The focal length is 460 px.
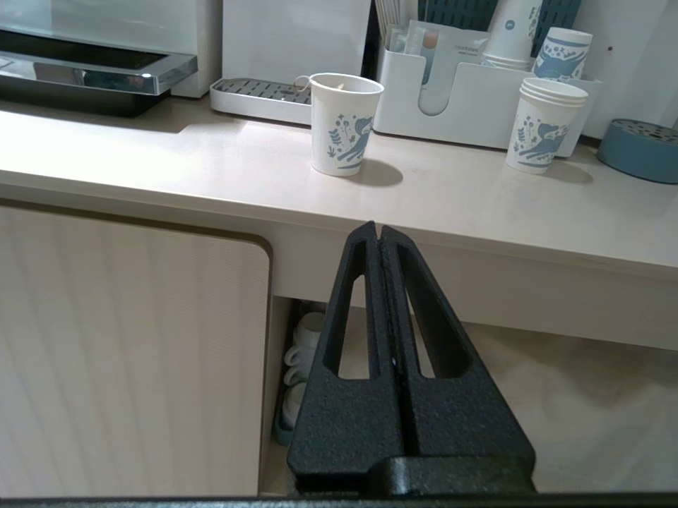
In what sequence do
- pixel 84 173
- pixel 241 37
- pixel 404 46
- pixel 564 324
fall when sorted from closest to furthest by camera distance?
pixel 84 173 → pixel 564 324 → pixel 404 46 → pixel 241 37

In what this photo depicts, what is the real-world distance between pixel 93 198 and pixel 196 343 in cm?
18.1

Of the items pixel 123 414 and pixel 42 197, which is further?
pixel 123 414

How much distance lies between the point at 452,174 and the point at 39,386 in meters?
0.55

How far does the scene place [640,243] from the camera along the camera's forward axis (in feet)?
1.47

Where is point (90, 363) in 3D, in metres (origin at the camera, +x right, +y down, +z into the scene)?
(-0.284, 0.125, 0.527)

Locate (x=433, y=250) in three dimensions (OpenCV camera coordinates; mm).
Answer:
(86, -3, 424)

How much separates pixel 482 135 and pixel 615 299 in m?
0.27

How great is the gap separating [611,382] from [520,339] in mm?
145

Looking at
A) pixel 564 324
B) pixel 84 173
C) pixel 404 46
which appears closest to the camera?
pixel 84 173

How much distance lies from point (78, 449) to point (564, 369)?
702 mm

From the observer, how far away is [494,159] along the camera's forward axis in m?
0.59

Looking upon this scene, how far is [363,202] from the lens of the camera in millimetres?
441

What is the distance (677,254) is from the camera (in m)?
0.44

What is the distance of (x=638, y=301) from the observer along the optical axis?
0.45 metres

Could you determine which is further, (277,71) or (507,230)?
(277,71)

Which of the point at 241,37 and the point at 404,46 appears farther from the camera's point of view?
the point at 241,37

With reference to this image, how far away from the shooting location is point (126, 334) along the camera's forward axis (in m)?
0.50

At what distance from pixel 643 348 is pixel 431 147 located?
1.533 ft

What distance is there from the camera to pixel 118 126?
52.2 cm

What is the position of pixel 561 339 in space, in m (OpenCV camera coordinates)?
(0.343, 0.131, 0.712)

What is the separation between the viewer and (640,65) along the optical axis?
2.084 feet

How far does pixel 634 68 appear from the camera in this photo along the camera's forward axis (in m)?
0.64
